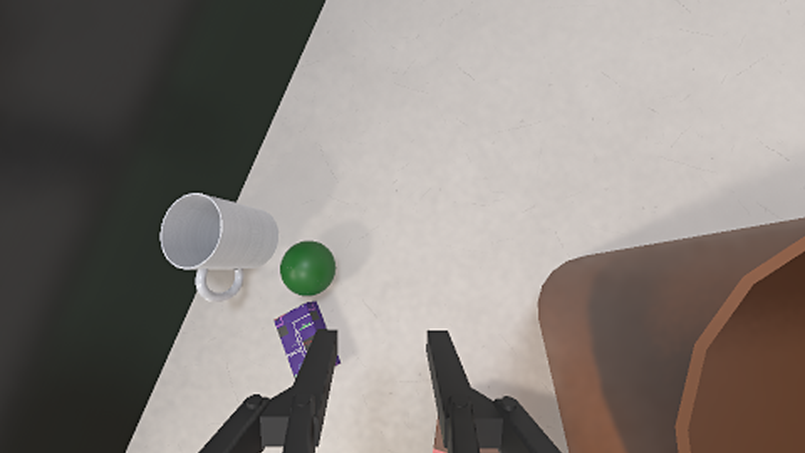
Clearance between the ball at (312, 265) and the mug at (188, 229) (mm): 35
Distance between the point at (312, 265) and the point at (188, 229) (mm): 153
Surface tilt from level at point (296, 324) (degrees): 0
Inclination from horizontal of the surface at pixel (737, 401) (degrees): 0
